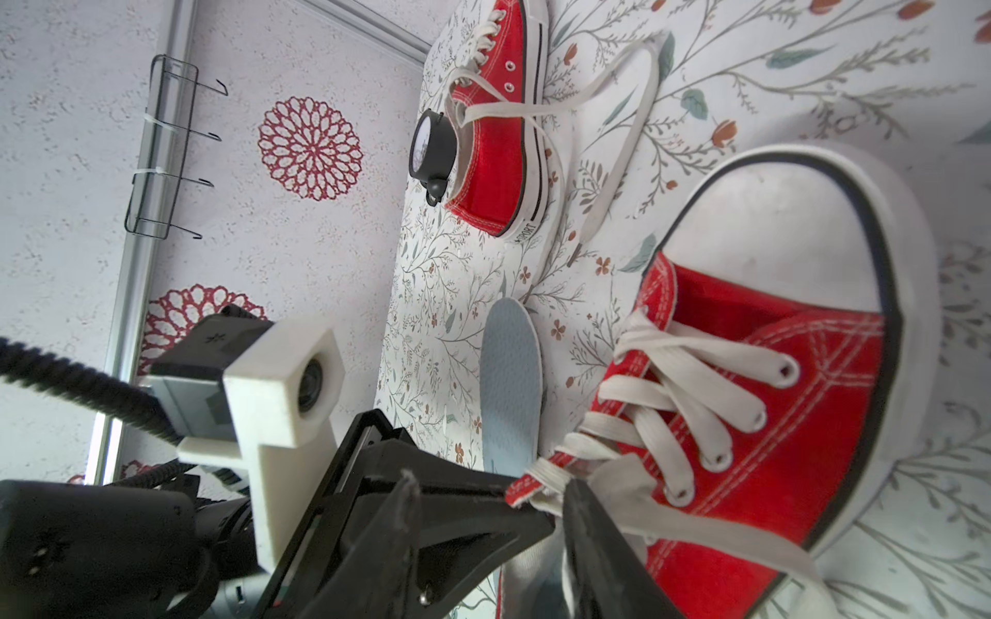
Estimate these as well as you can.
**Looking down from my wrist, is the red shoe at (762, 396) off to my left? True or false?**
False.

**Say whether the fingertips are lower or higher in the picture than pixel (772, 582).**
Higher.

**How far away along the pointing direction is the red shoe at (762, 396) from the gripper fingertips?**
About 0.021 meters.

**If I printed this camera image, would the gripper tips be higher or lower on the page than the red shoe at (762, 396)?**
Lower.

